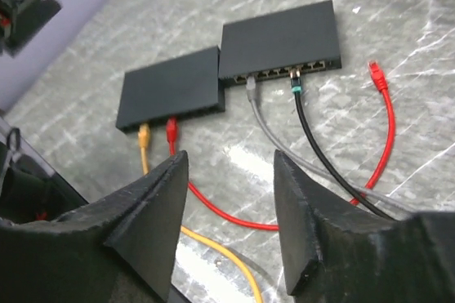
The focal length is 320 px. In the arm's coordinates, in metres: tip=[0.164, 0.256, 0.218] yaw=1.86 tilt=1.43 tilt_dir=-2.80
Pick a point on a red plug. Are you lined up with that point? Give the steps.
Red plug: at (376, 73)
Going straight down, the gripper lands at: (313, 242)
Gap right in the image ≈ 0.095 m
Gap up in the image ≈ 0.175 m
Image right, in the arm's axes = (cos(yaw), sin(yaw)) = (cos(1.86), sin(1.86)) = (-0.285, 0.958)
Image up, in the arm's axes = (-sin(yaw), cos(yaw)) = (-0.958, -0.285)
Move = gap right × image right + gap up × image up = 0.095 × (-0.285, 0.958) + 0.175 × (-0.958, -0.285) = (-0.195, 0.041) m
New position = tip + move = (0.164, 0.256) + (-0.195, 0.041) = (-0.031, 0.297) m
Distance to move = √((-0.195)² + 0.041²) = 0.199 m
Lined up (within 0.02 m)? 0.199 ≥ 0.02, so no
